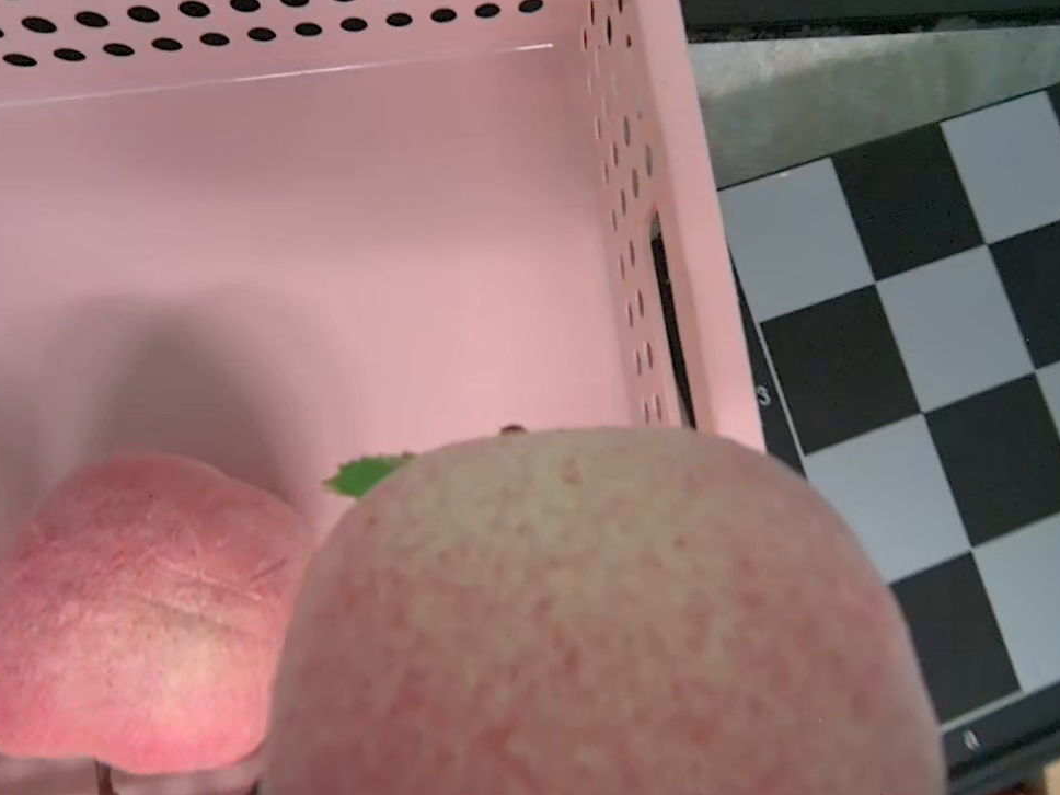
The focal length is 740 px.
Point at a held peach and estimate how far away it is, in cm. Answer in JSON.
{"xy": [597, 699], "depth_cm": 6.0}
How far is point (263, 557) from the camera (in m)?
0.187
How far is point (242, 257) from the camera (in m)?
0.246
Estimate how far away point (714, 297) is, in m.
0.177
